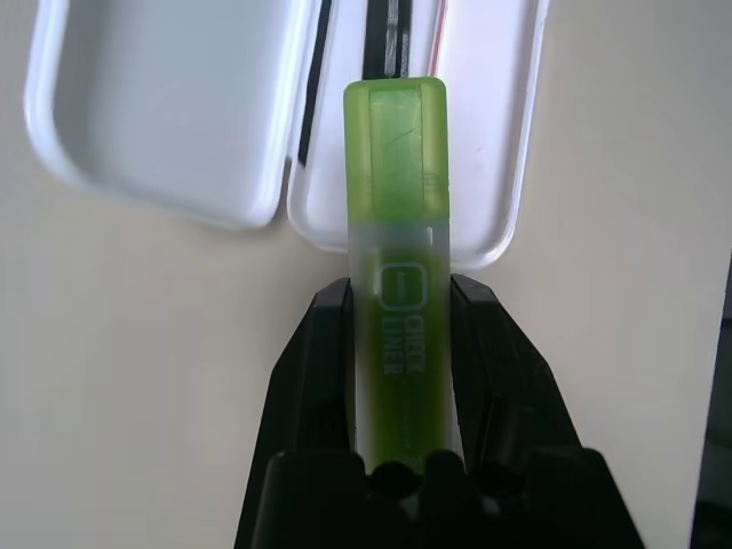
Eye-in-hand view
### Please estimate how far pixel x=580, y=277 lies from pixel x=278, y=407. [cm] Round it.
13

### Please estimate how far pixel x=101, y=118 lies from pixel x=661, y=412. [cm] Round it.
19

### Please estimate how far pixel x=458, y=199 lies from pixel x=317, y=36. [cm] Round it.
9

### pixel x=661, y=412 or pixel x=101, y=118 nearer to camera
pixel x=101, y=118

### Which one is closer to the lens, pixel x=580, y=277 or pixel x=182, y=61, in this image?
pixel x=182, y=61

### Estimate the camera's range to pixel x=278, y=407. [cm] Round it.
8

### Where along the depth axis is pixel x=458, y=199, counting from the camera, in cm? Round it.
17

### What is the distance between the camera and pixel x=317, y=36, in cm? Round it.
18

